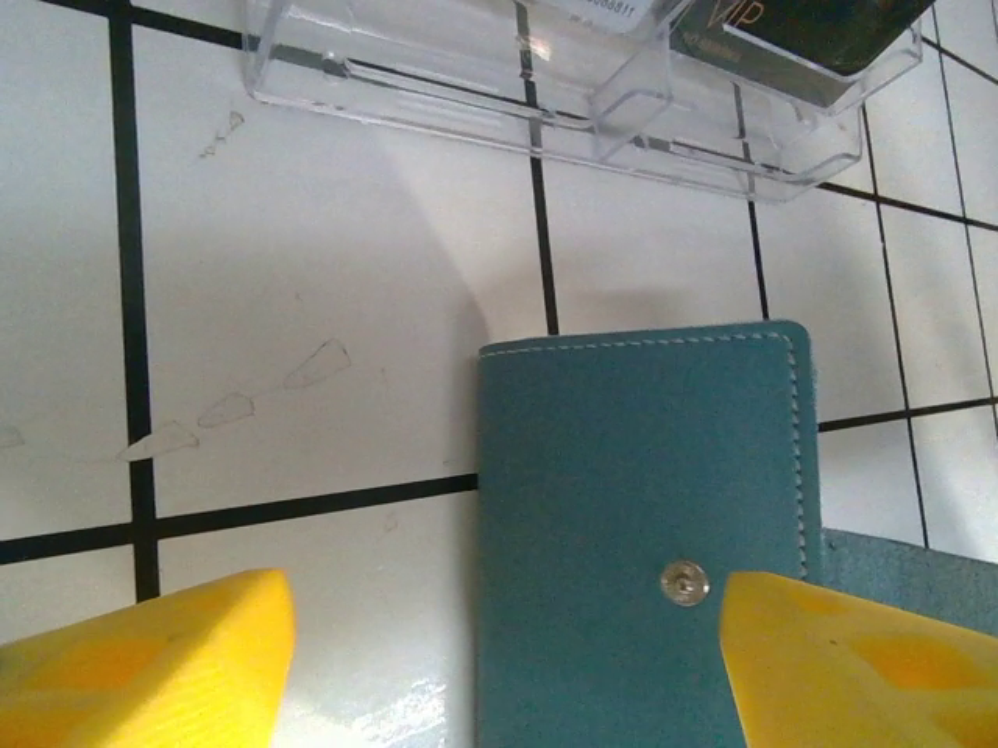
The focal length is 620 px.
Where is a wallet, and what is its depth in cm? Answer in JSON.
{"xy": [643, 452], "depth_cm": 12.6}
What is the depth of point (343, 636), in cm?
12.8
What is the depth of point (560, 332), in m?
0.170
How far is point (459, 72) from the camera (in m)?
0.160
